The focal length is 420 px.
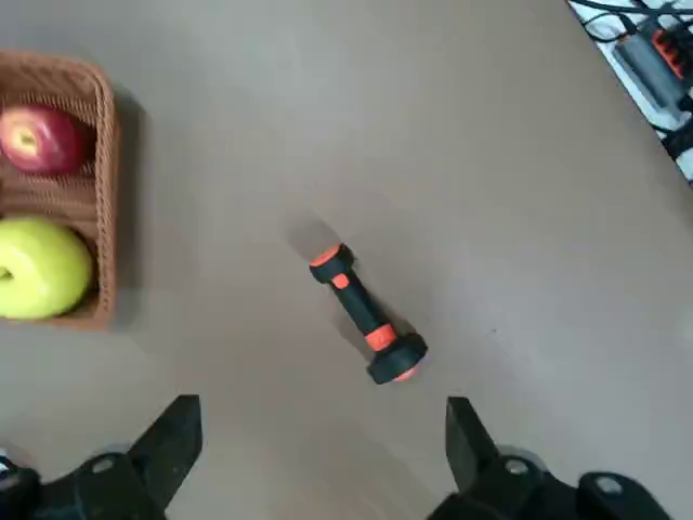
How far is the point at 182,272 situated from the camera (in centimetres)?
53.5

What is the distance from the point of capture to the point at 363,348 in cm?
55.6

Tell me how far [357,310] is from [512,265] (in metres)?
0.212

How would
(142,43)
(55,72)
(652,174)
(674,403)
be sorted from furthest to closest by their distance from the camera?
(674,403), (652,174), (142,43), (55,72)

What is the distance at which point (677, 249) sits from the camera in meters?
0.529

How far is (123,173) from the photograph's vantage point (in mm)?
507

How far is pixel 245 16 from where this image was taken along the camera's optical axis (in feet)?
1.548

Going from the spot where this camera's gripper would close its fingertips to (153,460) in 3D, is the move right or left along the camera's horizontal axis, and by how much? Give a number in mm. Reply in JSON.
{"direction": "left", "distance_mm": 42}

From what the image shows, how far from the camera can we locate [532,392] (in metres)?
0.568

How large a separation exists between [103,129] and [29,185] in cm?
15.4

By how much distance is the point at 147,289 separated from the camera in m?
0.539

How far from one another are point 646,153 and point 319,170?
39.7 centimetres

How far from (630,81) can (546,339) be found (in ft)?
1.080

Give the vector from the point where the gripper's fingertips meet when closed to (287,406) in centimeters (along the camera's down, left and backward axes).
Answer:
(14.2, 7.5, -41.8)

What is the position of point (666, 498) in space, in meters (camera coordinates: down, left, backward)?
(0.334, -0.456, -0.599)

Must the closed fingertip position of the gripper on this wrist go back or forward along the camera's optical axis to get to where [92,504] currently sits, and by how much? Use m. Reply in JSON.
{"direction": "back", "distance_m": 0.077}

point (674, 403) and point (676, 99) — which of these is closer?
point (676, 99)

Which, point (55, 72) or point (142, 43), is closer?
point (55, 72)

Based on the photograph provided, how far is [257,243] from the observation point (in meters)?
0.527

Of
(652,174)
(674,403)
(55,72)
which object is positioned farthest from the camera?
(674,403)

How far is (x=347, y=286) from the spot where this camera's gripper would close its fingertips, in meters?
0.315

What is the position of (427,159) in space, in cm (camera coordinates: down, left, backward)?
(-12.8, -9.5, -50.6)

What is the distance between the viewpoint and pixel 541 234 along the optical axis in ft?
1.722

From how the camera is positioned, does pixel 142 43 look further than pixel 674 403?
No

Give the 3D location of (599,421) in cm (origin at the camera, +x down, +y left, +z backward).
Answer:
(21.6, -34.7, -57.6)

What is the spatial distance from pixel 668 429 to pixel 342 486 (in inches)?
18.17

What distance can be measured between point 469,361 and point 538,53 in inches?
15.18
